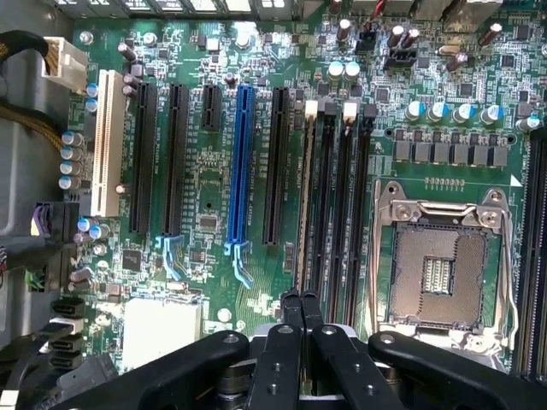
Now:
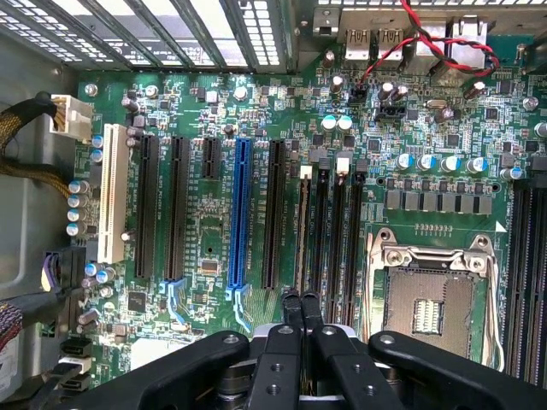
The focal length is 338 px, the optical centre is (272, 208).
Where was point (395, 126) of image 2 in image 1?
[405, 75]
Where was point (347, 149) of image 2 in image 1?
[354, 99]
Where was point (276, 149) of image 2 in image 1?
[280, 97]
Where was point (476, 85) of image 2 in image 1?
[492, 28]
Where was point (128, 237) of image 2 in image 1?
[123, 190]
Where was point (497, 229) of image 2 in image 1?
[512, 183]
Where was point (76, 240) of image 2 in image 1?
[69, 195]
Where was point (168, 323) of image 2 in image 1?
[164, 282]
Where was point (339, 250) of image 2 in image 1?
[345, 205]
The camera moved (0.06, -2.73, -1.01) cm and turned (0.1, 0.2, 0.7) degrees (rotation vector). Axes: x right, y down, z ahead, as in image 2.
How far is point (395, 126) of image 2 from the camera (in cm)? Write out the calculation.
Same point in image 1: (405, 75)
Lens distortion: small
Without the rotation = (405, 75) rotated by (-0.1, -0.2, -0.7) degrees = (402, 74)
Parallax in y = 74 − 126 = -52 px
Pixels from centre = 74 − 208 = -134 px
Depth = (focal length × move down − pixels from centre × move ahead) / parallax = (338 × (-2.73) − (-134) × (-1.01)) / (-52) = (-922.74 − 135.34) / (-52) = -1058.08 / (-52) = 20.3 cm
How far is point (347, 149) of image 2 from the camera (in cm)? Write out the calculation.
Same point in image 1: (354, 99)
Lens distortion: small
Without the rotation = (354, 99) rotated by (-0.1, -0.2, -0.7) degrees = (351, 99)
Parallax in y = 99 − 149 = -50 px
Pixels from centre = 99 − 208 = -109 px
Depth = (focal length × move down − pixels from centre × move ahead) / parallax = (338 × (-2.73) − (-109) × (-1.01)) / (-50) = (-922.74 − 110.09) / (-50) = -1032.83 / (-50) = 20.7 cm
